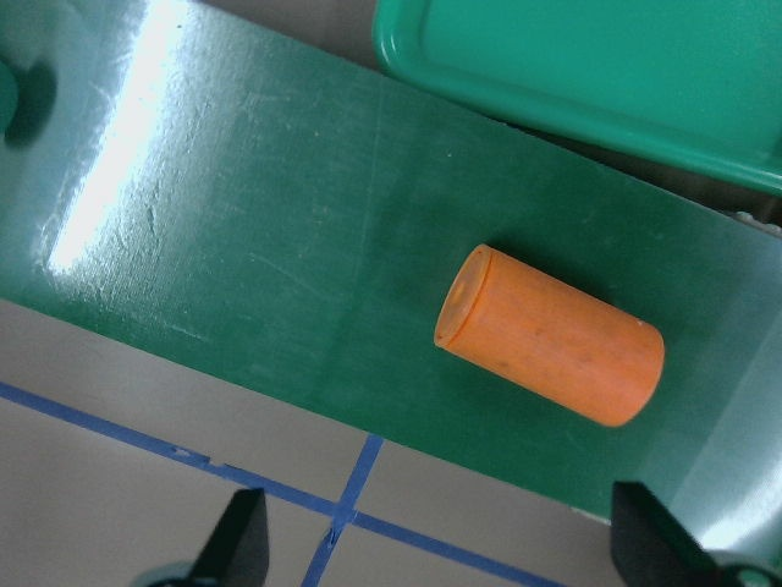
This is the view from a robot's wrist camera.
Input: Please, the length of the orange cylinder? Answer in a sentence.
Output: I'd guess 0.091 m.
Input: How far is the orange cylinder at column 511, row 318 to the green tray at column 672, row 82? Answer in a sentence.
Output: That's roughly 0.168 m.
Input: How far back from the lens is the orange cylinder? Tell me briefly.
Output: Roughly 0.222 m.
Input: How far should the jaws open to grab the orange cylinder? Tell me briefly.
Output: The orange cylinder: about 0.045 m.
